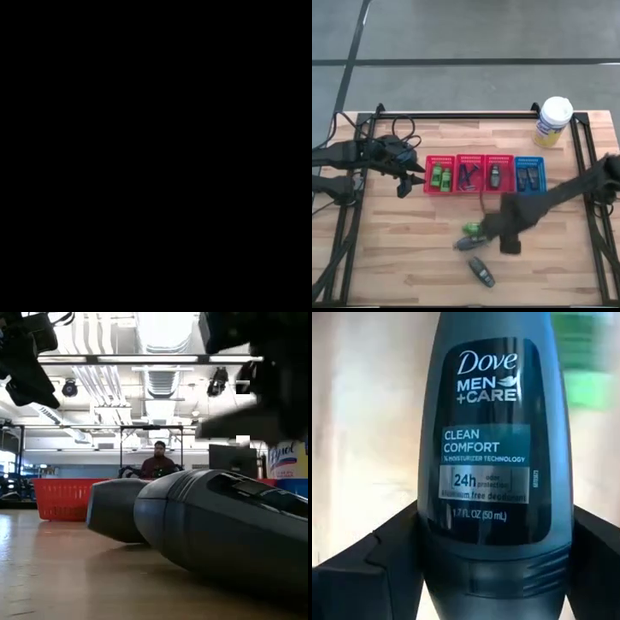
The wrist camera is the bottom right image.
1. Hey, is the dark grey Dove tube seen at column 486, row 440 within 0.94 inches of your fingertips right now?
No.
